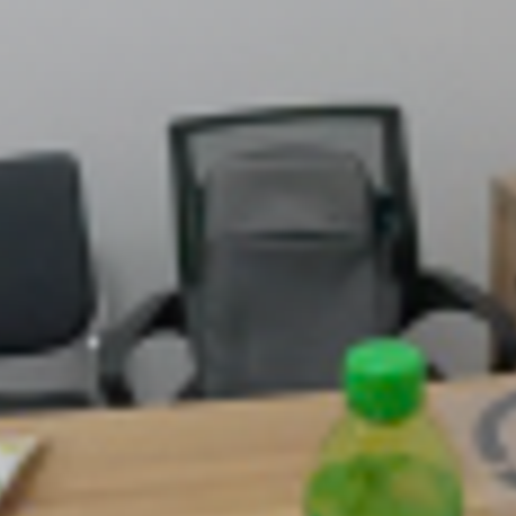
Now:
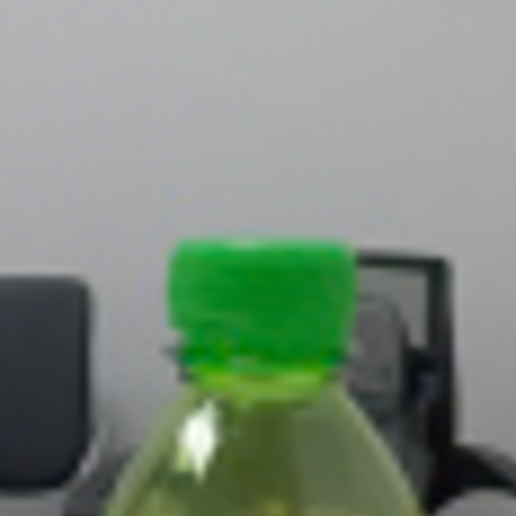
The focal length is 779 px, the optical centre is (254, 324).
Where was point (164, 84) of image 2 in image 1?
out of view
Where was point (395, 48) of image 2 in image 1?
out of view
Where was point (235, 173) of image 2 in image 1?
[193, 34]
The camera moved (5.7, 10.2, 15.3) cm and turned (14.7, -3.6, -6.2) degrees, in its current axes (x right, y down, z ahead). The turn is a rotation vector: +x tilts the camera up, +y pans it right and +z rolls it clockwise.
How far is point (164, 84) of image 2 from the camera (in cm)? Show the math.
In image 1: out of view, so can't triangulate
Estimated depth ≈ 155.1 cm
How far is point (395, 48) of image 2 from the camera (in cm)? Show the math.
In image 1: out of view, so can't triangulate
Estimated depth ≈ 150.8 cm
